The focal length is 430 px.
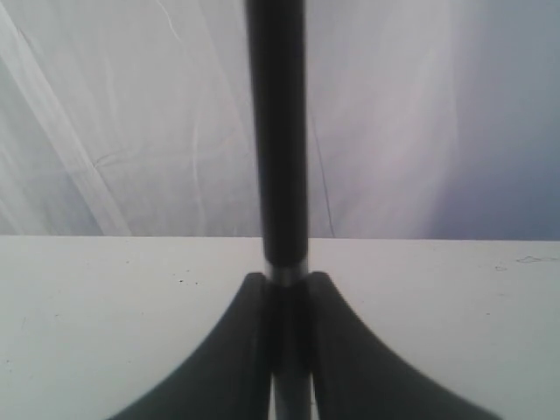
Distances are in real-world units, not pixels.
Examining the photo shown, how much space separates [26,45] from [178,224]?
0.331 m

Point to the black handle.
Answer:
[276,130]

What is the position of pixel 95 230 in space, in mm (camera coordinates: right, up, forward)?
(-332, -71, 786)

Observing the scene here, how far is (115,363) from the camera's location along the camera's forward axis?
41.8 centimetres

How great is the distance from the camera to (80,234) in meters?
0.806

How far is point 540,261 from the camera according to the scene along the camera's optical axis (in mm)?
401

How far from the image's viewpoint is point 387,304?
0.400 m

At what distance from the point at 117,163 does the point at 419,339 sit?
0.512 metres

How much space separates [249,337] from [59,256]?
616 millimetres

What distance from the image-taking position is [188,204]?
0.676 m

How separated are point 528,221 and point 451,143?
131 mm

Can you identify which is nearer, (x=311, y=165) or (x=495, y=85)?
(x=495, y=85)

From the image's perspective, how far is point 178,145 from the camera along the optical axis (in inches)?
24.30

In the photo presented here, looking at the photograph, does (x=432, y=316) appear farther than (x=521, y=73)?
No

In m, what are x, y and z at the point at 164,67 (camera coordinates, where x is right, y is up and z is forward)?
(-0.147, 0.157, 0.551)

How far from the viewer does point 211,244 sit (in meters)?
0.551

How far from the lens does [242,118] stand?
55.8cm

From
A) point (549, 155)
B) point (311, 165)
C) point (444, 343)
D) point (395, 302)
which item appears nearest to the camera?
point (444, 343)
